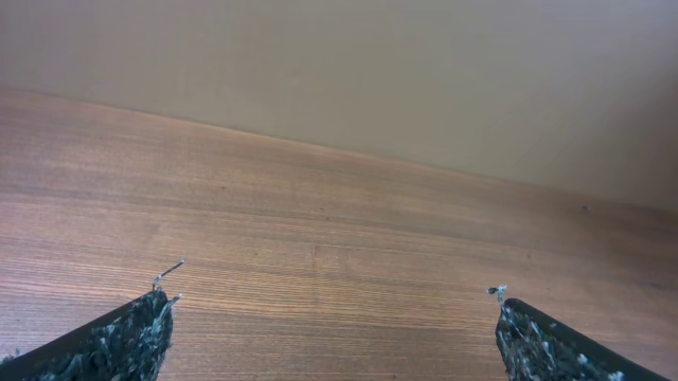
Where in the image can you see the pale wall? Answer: 425,64
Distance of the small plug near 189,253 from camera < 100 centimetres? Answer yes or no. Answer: small plug not found
